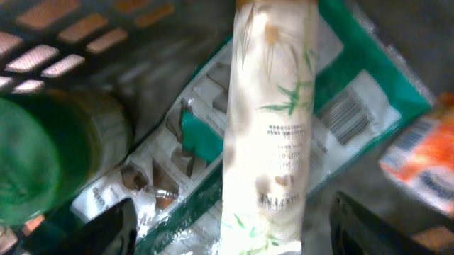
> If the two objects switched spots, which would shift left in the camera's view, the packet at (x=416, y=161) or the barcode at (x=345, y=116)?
the packet
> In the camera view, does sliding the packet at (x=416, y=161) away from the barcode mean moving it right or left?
right
